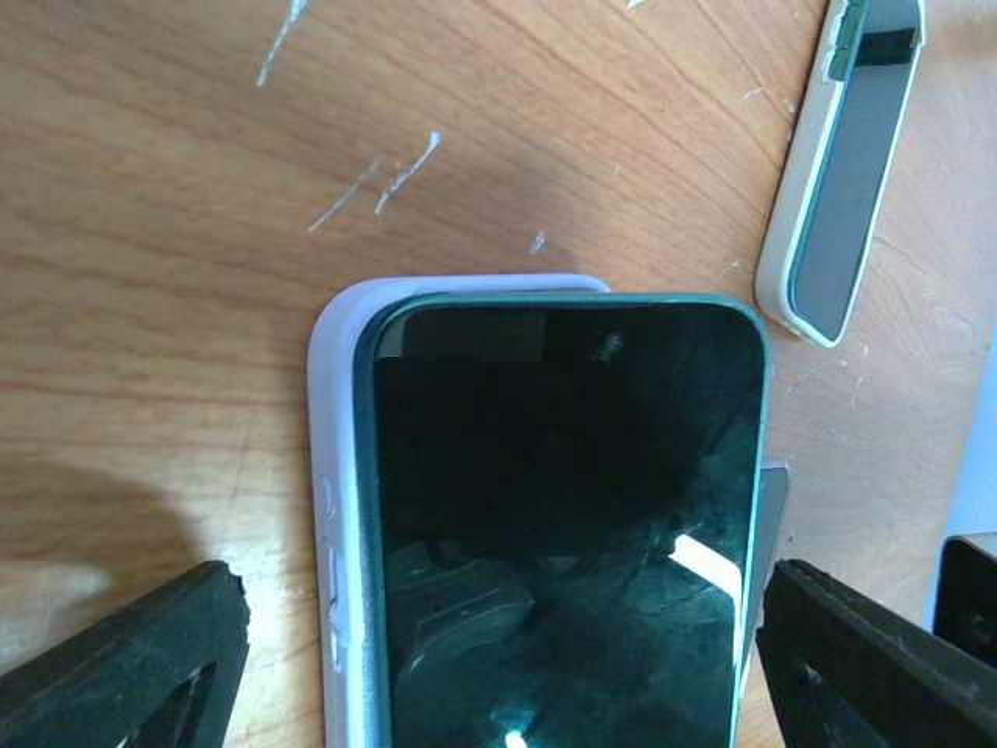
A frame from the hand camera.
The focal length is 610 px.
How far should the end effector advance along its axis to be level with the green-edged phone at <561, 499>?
around 1.3 cm
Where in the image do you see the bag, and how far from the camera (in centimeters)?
I can't tell, because I don't see any bag.
